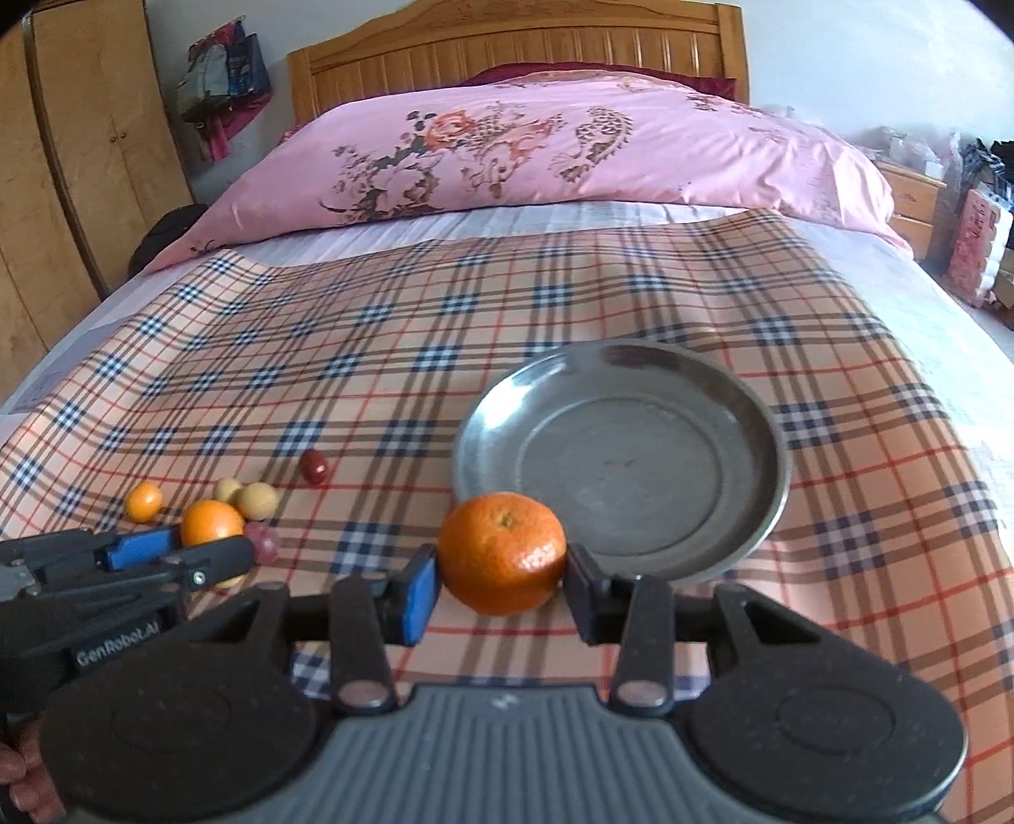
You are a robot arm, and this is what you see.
To centre the dark red fruit @ (314, 468) in the shot, which way should the camera pan, right or left? -> left
Suppose the dark red fruit @ (314, 468) stays put and the dimpled tangerine @ (502, 553) is blown toward it. Would the dimpled tangerine @ (502, 553) drift to the right in the photo? -> no
For an observer way out past the dark red fruit @ (314, 468) and the dimpled tangerine @ (502, 553), facing the camera, which would be the background object, the dimpled tangerine @ (502, 553) or the dark red fruit @ (314, 468)? -> the dimpled tangerine
